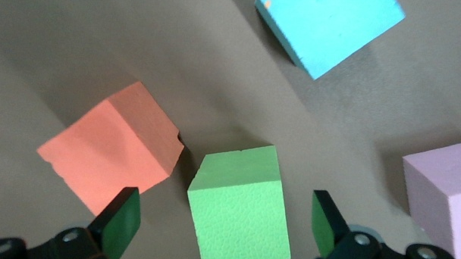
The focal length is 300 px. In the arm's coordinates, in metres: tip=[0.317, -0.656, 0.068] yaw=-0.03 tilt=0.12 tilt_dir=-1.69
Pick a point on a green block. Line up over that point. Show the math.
Green block: pixel (239, 215)
Where the gripper would land: (228, 191)
Error right in the image ≈ 0.006 m
Error up in the image ≈ -0.015 m
Image right, in the arm's axes = (cos(yaw), sin(yaw)) = (cos(-0.03), sin(-0.03)) = (1.000, -0.030)
Image up, in the arm's axes = (-sin(yaw), cos(yaw)) = (0.030, 1.000)
Move = error right × image right + error up × image up = 0.006 × (1.000, -0.030) + (-0.015) × (0.030, 1.000) = (0.006, -0.015) m
Target = tip + move = (0.317, -0.656) + (0.006, -0.015) = (0.323, -0.671) m
Length of the move = √(0.006² + (-0.015)²) = 0.016 m
Lined up before the move (within 0.02 m)? 0.016 < 0.02, so yes
